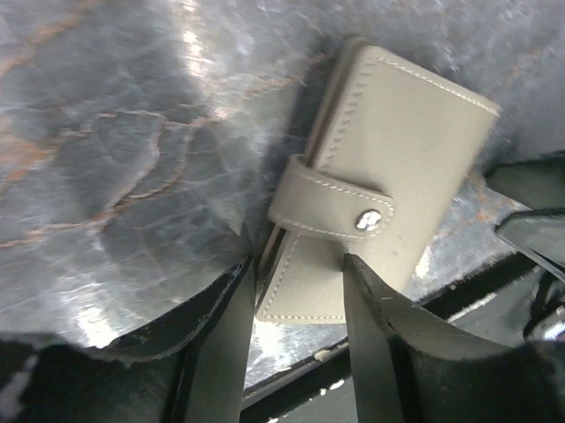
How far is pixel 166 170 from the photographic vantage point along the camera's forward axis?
0.12 meters

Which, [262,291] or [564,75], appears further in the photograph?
[564,75]

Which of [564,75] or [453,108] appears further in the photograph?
[564,75]

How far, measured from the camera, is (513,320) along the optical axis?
295mm

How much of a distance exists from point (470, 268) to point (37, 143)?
222 mm

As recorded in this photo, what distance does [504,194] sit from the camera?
19.2 cm

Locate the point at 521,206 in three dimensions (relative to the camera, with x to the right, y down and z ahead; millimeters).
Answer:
(140, -3, 223)

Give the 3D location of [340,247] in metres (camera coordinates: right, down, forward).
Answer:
(0.021, 0.013, 0.146)

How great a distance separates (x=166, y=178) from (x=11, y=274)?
51 mm

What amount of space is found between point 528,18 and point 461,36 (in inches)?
1.46

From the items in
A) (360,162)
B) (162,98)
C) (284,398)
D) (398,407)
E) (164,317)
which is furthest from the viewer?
(284,398)

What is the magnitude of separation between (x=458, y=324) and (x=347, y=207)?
174mm

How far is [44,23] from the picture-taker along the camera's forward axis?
0.302ft

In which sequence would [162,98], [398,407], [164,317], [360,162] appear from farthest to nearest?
[360,162] > [162,98] > [164,317] > [398,407]

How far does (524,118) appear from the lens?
0.611 ft

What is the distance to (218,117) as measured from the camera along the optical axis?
120 millimetres

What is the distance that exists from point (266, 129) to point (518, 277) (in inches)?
9.16

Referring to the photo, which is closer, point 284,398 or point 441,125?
point 441,125

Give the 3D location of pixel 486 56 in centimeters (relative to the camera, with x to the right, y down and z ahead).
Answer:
(8.3, -6.3, 15.6)

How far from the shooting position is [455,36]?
0.474 feet

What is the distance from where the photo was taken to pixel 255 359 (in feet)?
0.59

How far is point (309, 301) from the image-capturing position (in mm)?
154

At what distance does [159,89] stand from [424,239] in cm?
11.6
